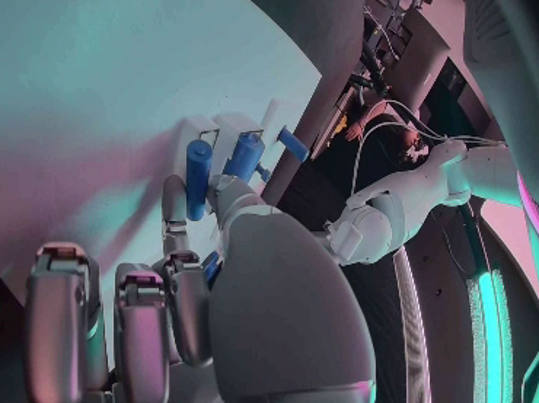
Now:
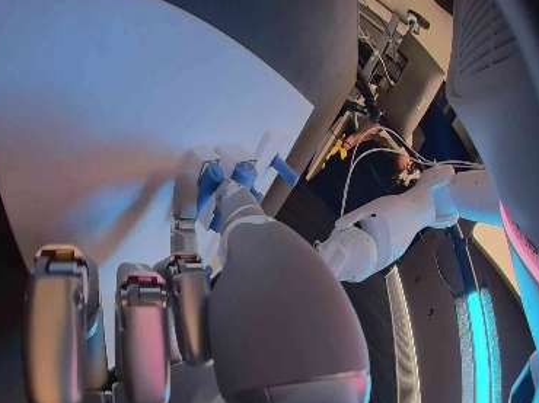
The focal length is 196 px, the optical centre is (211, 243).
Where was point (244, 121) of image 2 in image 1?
[247, 86]
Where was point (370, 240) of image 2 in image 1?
[384, 219]
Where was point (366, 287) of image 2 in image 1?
[375, 268]
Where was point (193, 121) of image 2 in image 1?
[187, 83]
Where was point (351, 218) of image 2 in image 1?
[363, 196]
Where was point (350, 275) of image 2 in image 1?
[363, 257]
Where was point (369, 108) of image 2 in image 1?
[375, 82]
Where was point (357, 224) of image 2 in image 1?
[369, 202]
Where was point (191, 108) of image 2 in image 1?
[184, 67]
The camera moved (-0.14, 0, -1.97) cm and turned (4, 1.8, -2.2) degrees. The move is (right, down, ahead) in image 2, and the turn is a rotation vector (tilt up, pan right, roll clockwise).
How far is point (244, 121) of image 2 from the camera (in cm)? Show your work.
Same point in image 1: (247, 86)
Lens distortion: too large to triangulate
Estimated depth ~ 15.4 cm
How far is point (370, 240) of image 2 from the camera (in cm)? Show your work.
Same point in image 1: (384, 219)
Lens distortion: too large to triangulate
Estimated depth ~ 28.8 cm
